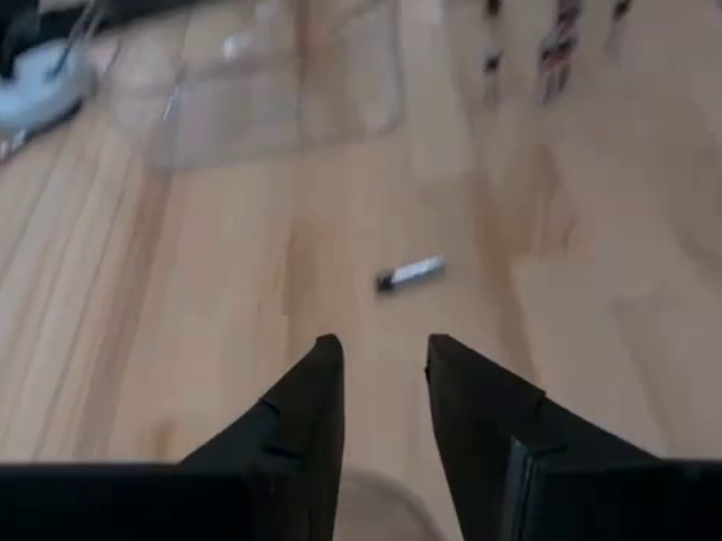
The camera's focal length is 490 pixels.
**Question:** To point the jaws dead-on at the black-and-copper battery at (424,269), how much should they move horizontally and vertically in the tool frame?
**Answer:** 4.6 cm to the right, then 4.4 cm down

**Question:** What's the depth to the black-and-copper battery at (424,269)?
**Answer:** 29.9 cm

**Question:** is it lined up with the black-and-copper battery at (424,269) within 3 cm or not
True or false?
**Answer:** false

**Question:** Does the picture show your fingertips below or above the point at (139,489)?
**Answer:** above

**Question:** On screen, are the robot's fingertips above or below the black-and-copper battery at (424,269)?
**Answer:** below

